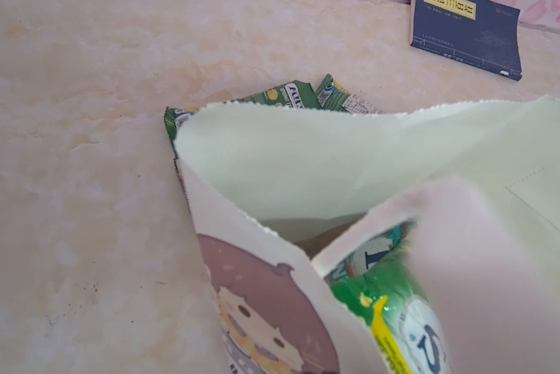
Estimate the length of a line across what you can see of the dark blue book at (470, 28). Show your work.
True span ≈ 18.6 cm
Endpoints: (411, 9), (517, 44)
Span in the image = √((517 − 411)² + (44 − 9)²) = 112 px
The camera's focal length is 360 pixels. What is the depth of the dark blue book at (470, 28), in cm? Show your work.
Distance = focal length × true span / span in the image = 360 × 18.6 / 112 = 59.8 cm
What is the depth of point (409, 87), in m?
0.506
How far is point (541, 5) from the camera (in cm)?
64.9
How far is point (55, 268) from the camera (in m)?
0.311
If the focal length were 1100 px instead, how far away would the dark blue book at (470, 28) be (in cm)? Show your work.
Distance = focal length × true span / span in the image = 1100 × 18.6 / 112 = 182.7 cm
